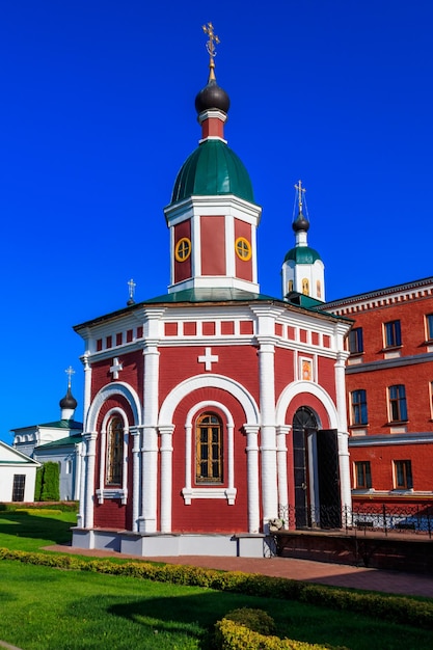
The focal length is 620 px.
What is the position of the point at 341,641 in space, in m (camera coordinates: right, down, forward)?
(1.41, 3.57, 7.02)

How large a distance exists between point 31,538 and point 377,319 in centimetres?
1496

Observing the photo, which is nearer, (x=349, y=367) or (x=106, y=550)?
(x=106, y=550)

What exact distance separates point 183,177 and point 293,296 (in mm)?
11093

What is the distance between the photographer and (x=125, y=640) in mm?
7035

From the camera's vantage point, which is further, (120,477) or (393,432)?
(393,432)

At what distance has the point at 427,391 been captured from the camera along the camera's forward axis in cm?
2286

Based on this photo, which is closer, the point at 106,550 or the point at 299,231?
the point at 106,550

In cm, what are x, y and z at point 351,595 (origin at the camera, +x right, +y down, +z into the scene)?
(187, 375, 862)

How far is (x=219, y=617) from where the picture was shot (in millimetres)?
7961

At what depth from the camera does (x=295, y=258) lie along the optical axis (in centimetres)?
3559

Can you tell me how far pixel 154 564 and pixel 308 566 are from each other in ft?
10.3

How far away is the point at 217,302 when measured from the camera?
15023 mm

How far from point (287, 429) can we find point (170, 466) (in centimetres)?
293

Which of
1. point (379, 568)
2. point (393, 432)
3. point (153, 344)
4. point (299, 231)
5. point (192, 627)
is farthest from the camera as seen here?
point (299, 231)

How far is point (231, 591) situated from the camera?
9.77 metres

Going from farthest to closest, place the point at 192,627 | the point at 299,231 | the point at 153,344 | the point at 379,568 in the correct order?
the point at 299,231, the point at 153,344, the point at 379,568, the point at 192,627

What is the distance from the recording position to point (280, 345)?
15555mm

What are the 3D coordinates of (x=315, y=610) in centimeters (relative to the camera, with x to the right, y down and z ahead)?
(135, 390, 849)

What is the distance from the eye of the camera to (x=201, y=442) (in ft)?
48.7

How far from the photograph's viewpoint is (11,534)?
68.2ft

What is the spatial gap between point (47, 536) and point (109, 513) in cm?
562

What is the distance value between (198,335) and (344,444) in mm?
5022
